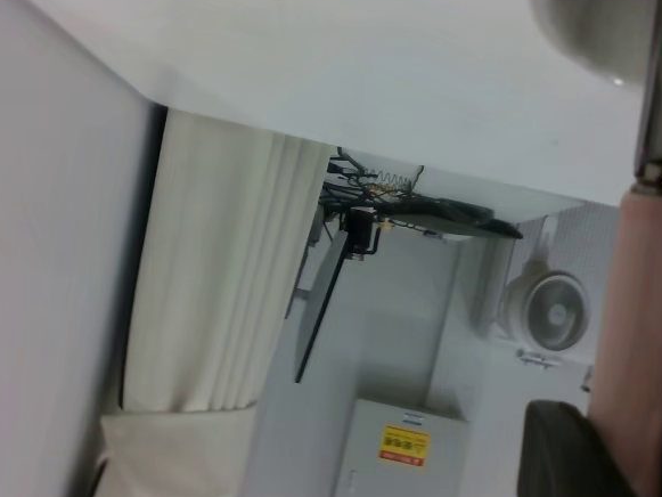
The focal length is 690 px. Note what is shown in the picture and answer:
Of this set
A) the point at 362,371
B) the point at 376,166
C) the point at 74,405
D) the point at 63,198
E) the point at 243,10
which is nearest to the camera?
the point at 243,10

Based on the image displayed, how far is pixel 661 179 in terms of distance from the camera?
0.390ft

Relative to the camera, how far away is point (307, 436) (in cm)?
258.1

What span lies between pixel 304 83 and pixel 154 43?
0.12 m

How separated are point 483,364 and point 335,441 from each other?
0.63 meters

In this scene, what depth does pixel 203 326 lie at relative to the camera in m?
0.77

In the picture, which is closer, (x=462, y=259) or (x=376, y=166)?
(x=376, y=166)

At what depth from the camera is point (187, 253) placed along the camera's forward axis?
757 mm

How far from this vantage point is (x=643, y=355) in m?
0.11

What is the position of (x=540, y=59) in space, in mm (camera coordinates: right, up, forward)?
(110, 99, 368)

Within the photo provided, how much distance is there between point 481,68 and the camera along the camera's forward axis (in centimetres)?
40.2

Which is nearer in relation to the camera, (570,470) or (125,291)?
(570,470)

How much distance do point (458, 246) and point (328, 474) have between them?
0.99 meters

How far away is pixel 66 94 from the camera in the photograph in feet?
1.89

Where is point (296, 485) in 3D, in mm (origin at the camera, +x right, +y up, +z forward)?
(-128, -886, 2588)

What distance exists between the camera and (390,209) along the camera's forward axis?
1.54m

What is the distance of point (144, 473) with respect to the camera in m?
0.76

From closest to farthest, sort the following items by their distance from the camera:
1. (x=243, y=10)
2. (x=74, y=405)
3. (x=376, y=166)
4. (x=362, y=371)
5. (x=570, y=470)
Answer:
(x=570, y=470)
(x=243, y=10)
(x=74, y=405)
(x=376, y=166)
(x=362, y=371)

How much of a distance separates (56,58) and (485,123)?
335 mm

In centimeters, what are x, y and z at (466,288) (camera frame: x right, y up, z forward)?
(51.3, -15.3, 261.7)

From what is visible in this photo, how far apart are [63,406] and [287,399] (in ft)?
6.28

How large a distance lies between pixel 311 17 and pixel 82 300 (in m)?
0.43

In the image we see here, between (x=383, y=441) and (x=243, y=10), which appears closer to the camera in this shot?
(x=243, y=10)
